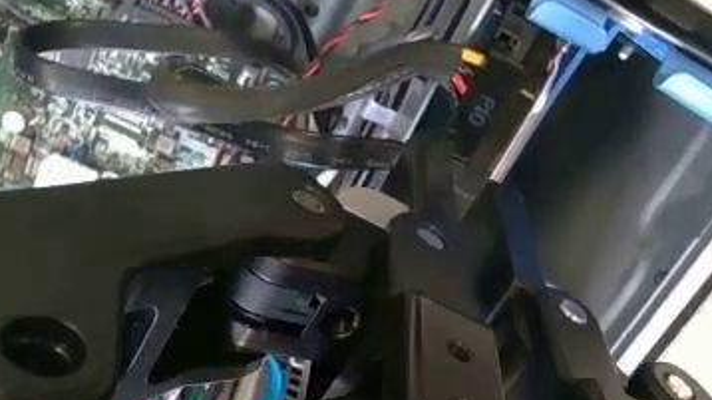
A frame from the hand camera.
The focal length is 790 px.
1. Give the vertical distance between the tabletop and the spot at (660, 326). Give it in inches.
6.3 inches.
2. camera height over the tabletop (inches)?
12.3 inches.
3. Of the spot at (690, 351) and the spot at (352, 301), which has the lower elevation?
The spot at (690, 351).
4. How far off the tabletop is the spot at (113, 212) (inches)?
9.1 inches.
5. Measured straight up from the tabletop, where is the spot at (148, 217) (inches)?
9.0 inches.
